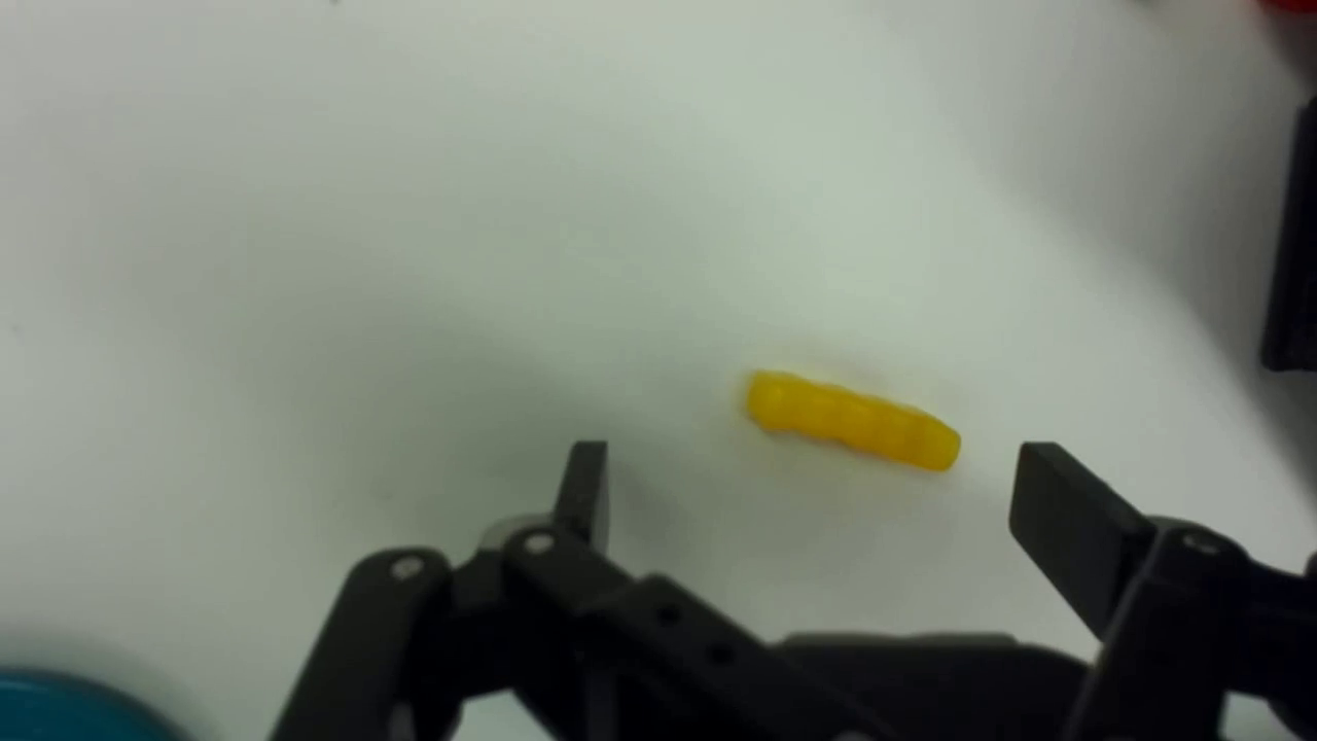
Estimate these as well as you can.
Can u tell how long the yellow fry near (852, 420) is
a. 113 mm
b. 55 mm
b

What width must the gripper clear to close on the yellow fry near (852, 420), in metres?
0.013 m

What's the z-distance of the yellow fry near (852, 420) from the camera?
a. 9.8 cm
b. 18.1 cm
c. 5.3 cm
b

